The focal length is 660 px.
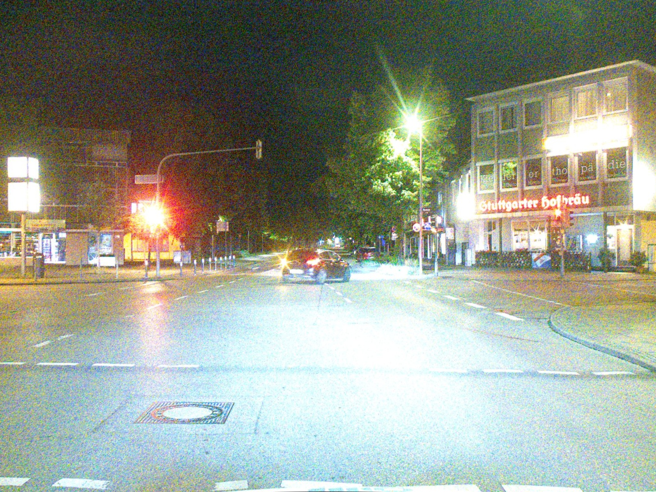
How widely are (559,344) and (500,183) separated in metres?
29.8

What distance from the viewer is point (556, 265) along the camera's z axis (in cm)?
3649

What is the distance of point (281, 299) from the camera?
62.5 feet

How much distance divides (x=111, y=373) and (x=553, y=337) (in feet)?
24.7

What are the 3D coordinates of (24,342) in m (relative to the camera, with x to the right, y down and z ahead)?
(-4.67, 1.42, 10.19)

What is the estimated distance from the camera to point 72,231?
2015 inches

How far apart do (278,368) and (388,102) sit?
3562 cm

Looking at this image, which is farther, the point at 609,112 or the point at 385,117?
the point at 385,117

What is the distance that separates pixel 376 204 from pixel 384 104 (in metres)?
6.67

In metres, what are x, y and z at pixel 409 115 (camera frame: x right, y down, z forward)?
(5.31, -8.10, 43.02)

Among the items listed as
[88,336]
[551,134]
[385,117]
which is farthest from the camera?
[385,117]

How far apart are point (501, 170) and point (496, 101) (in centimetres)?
395

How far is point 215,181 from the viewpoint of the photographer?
5762cm

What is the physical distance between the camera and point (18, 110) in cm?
4233

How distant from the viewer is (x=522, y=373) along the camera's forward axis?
8246mm

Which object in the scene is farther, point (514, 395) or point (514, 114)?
point (514, 114)

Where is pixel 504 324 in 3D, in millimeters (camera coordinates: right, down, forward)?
(3594, 1516, 13522)

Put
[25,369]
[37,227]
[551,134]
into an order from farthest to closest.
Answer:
1. [37,227]
2. [551,134]
3. [25,369]

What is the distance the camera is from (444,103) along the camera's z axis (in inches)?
1551

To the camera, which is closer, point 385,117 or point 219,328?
point 219,328

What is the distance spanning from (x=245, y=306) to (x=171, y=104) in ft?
154

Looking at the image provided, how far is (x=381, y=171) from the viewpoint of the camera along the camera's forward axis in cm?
3934

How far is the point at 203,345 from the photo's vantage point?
10.2 meters
